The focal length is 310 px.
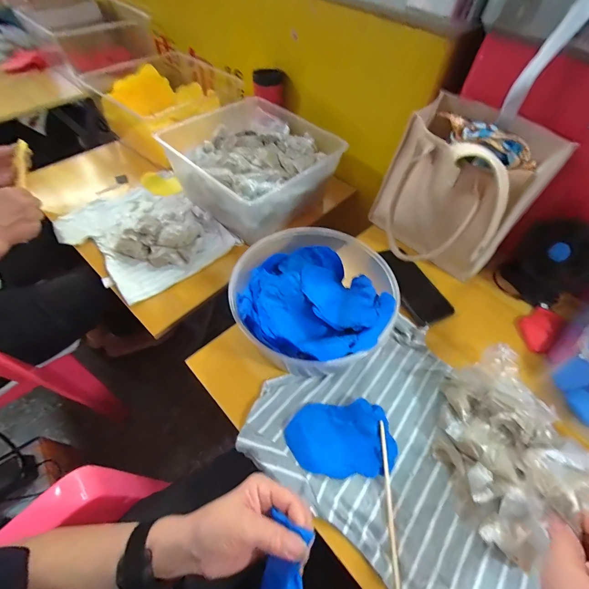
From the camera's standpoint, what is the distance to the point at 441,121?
1.801 feet

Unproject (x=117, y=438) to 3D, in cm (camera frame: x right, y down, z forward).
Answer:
(-49.7, 40.4, 85.7)

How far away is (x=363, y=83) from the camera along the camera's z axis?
809 mm

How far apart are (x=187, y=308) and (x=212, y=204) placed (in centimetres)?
23.8

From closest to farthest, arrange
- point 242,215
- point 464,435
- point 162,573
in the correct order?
1. point 162,573
2. point 464,435
3. point 242,215

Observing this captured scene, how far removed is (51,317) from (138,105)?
2.335 feet

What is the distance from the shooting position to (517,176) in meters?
0.411

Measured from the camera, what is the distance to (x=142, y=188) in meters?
0.733

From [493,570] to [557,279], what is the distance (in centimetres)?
41.6

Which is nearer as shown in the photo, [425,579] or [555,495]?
[555,495]

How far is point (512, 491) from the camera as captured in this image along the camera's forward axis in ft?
1.113

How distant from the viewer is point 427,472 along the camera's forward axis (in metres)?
0.381

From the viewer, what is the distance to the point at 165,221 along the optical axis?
2.157ft

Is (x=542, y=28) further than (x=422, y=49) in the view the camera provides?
No

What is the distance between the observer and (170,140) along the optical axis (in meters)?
0.649

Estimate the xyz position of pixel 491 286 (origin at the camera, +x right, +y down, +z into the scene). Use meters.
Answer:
(0.371, -0.014, 0.576)

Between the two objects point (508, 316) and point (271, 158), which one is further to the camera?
point (271, 158)

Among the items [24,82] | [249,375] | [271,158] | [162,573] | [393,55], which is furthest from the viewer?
[24,82]

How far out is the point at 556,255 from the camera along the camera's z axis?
1.600 ft

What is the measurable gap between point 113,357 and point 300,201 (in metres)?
0.766

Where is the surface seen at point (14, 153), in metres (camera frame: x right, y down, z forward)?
(-0.560, -0.282, 0.611)

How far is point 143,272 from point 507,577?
2.241 feet

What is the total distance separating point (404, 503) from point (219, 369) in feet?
1.016
